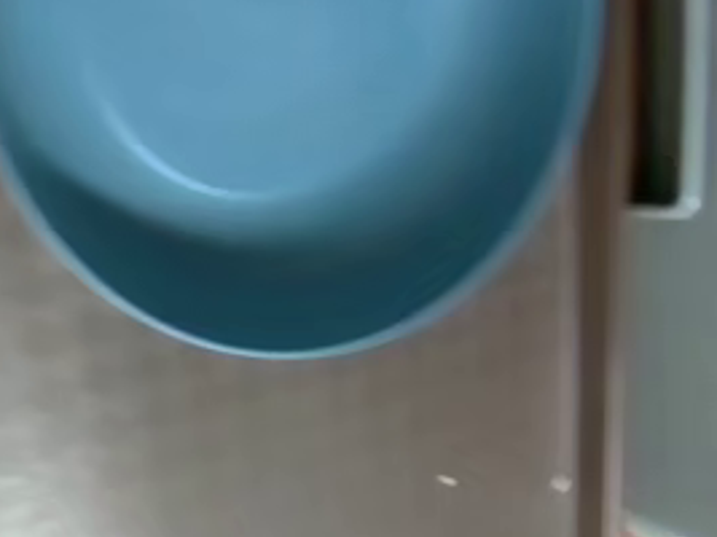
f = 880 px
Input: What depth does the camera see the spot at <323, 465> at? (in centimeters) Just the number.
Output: 33.3
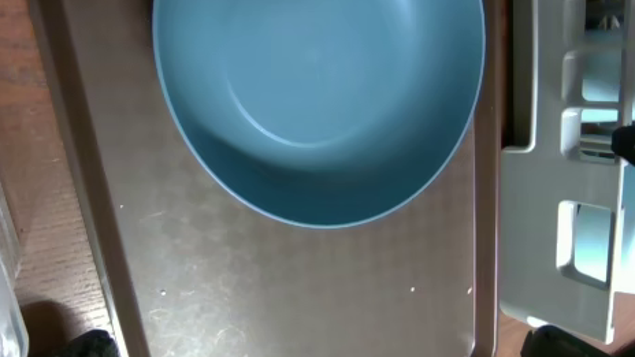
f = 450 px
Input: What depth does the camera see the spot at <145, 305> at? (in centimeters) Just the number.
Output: 26.7
